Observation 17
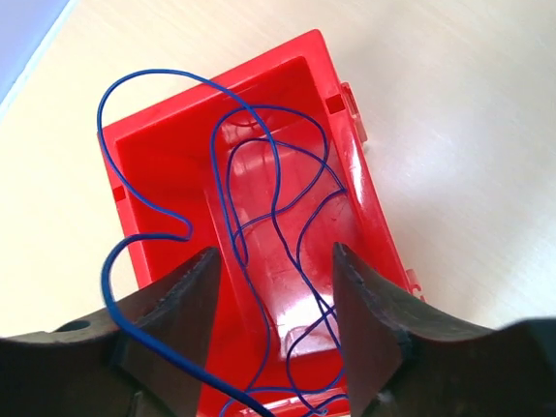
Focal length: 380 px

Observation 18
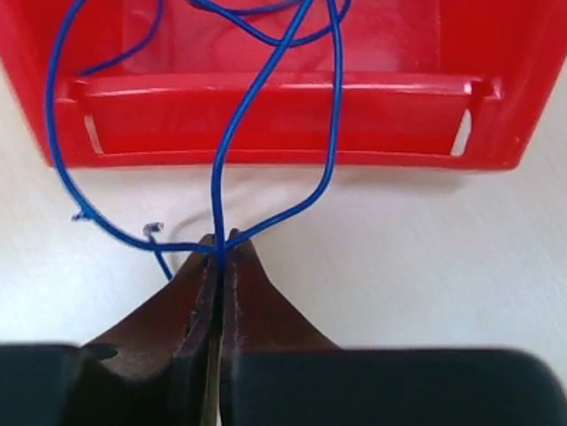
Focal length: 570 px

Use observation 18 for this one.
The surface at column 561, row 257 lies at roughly 6.9 inches from the camera.
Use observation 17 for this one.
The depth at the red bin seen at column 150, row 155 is 8.3 inches.
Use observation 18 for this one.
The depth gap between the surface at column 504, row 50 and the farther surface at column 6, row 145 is 1.8 inches.
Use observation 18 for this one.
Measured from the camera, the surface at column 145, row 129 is 5.3 inches away.
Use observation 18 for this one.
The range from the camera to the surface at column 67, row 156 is 5.5 inches.
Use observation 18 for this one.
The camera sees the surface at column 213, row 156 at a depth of 5.6 inches.
